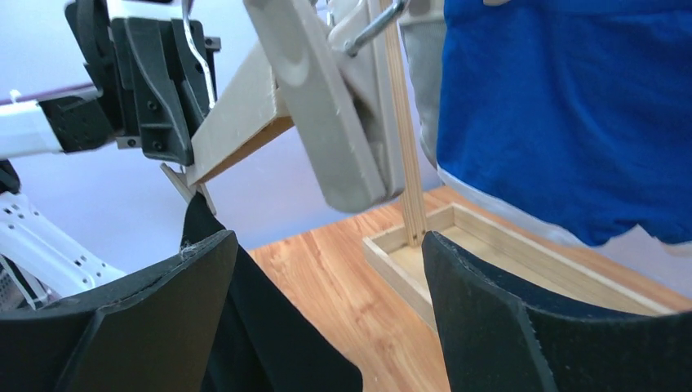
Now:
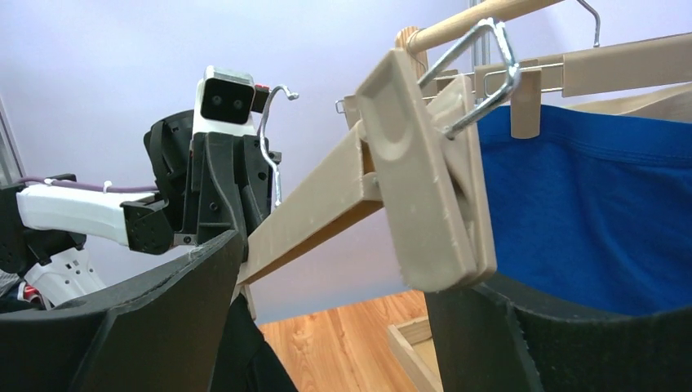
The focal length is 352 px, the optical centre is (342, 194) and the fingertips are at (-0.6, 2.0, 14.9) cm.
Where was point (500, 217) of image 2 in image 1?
[472, 97]
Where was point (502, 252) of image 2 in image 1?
[473, 134]
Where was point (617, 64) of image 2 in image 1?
out of view
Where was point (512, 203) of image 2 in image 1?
[483, 81]
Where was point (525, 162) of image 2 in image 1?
[497, 33]
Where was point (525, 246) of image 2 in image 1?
[496, 123]
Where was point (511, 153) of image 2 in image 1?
[482, 24]
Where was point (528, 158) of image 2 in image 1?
[500, 27]
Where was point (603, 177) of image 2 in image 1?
[575, 36]
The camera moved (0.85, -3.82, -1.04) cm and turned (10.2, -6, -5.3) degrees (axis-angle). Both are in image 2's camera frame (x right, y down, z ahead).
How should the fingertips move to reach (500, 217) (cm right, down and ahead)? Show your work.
Match in image 1: (472, 97)
Lens distortion: small
With the camera's turn undone = (472, 97) rotated by (-10.2, 6, 5.3) degrees = (517, 173)
Disparity in y = 173 - 217 = -44 px
Pixels from centre = 173 - 194 = -21 px
Depth = (focal length * move down - pixels from centre * move ahead) / disparity = (352 * (-3.82) - (-21) * (-1.04)) / (-44) = (-1344.64 - 21.84) / (-44) = -1366.48 / (-44) = 31.1 cm
Right of the camera: about 14.1 cm
Down from the camera: about 2.1 cm
From the fingertips = (right, down, depth) - fingertips = (14.1, 2.1, 31.1) - (-0.6, 2.0, 14.9) = (14.7, 0.1, 16.2) cm
If I closed now, would that point be between the fingertips? no
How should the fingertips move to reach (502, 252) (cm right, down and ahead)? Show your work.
Match in image 1: (473, 134)
Lens distortion: small
With the camera's turn undone = (473, 134) rotated by (-10.2, 6, 5.3) degrees = (517, 210)
Disparity in y = 210 - 252 = -42 px
Pixels from centre = 210 - 194 = 16 px
Depth = (focal length * move down - pixels from centre * move ahead) / disparity = (352 * (-3.82) - 16 * (-1.04)) / (-42) = (-1344.64 - (-16.64)) / (-42) = -1328 / (-42) = 31.6 cm
Right of the camera = (x - centre x) * depth / focal length = (502 - 342) * 31.6 / 352 = 14.4 cm
Down from the camera = (y - centre y) * depth / focal length = (252 - 194) * 31.6 / 352 = 5.2 cm
From the fingertips = (right, down, depth) - fingertips = (14.4, 5.2, 31.6) - (-0.6, 2.0, 14.9) = (15.0, 3.2, 16.7) cm
If I closed now, would that point be between the fingertips? no
